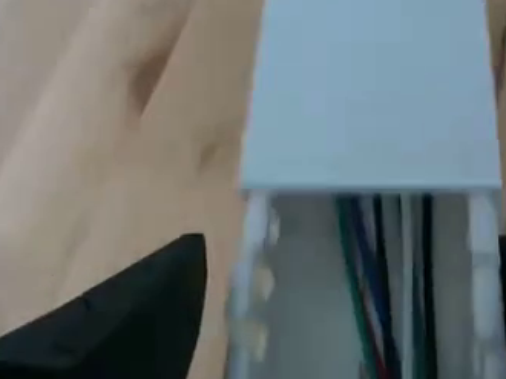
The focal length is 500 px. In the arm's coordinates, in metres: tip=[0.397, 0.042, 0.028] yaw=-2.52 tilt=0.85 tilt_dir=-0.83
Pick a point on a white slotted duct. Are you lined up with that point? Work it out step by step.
White slotted duct: at (367, 125)
Going straight down, the gripper lands at: (358, 292)
Error right in the image ≈ 0.005 m
Error up in the image ≈ 0.023 m
Image right, in the arm's axes = (cos(yaw), sin(yaw)) = (cos(-2.52), sin(-2.52)) = (-0.813, -0.582)
Image up, in the arm's axes = (-sin(yaw), cos(yaw)) = (0.582, -0.813)
Move = error right · image right + error up · image up = 0.005 · (-0.813, -0.582) + 0.023 · (0.582, -0.813) = (0.009, -0.022) m
Target = tip + move = (0.397, 0.042) + (0.009, -0.022) = (0.406, 0.020) m
Length of the move = √(0.009² + (-0.022)²) = 0.024 m
Lined up (within 0.02 m)? 0.024 ≥ 0.02, so no
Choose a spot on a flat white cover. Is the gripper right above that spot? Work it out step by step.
Flat white cover: at (371, 48)
Going straight down, the gripper lands at: (358, 292)
Error right in the image ≈ 0.008 m
Error up in the image ≈ 0.042 m
Image right, in the arm's axes = (cos(yaw), sin(yaw)) = (cos(-2.52), sin(-2.52)) = (-0.813, -0.582)
Image up, in the arm's axes = (-sin(yaw), cos(yaw)) = (0.582, -0.813)
Move = error right · image right + error up · image up = 0.008 · (-0.813, -0.582) + 0.042 · (0.582, -0.813) = (0.018, -0.039) m
Target = tip + move = (0.397, 0.042) + (0.018, -0.039) = (0.415, 0.003) m
Length of the move = √(0.018² + (-0.039)²) = 0.043 m
Lined up (within 0.02 m)? 0.043 ≥ 0.02, so no
